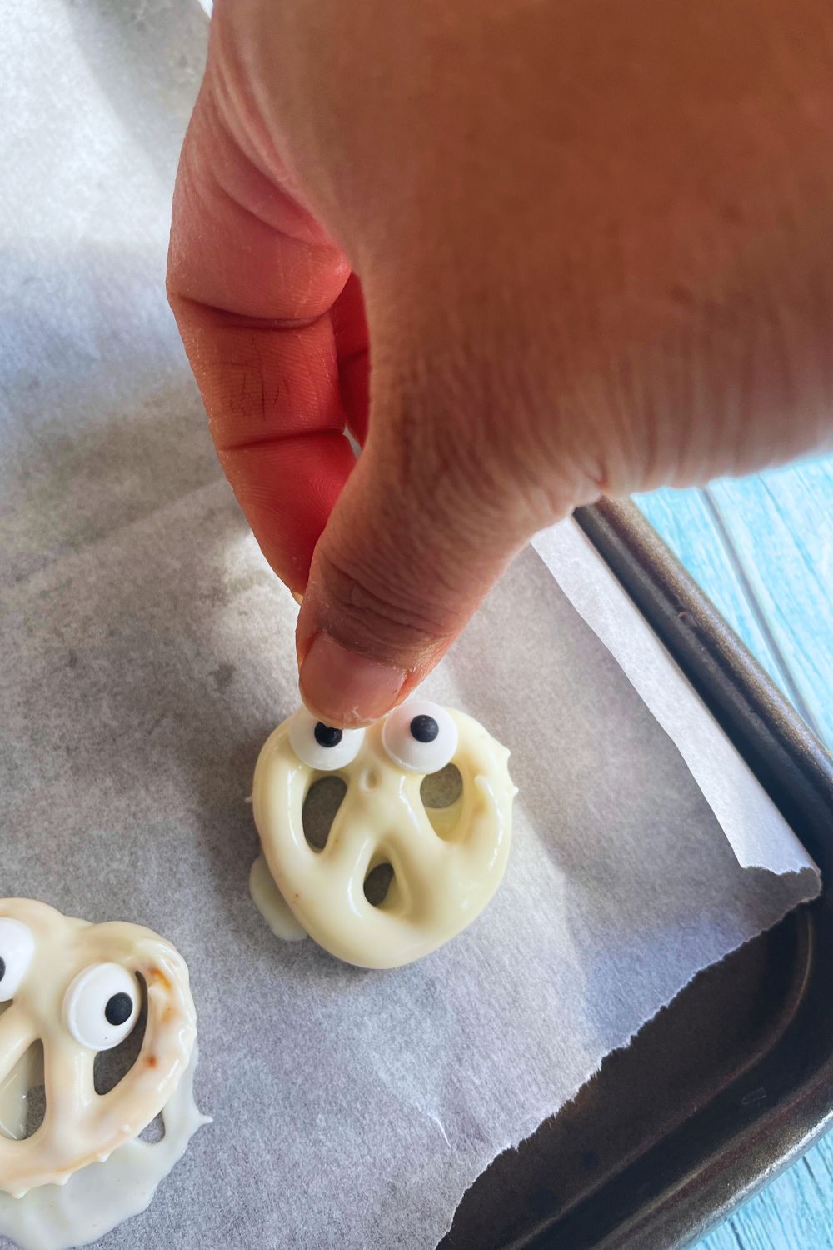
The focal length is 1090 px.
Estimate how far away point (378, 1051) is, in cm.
19.0
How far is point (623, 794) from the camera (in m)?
0.215
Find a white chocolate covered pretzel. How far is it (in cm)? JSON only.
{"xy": [385, 829], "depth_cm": 19.4}
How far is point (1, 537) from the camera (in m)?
0.207
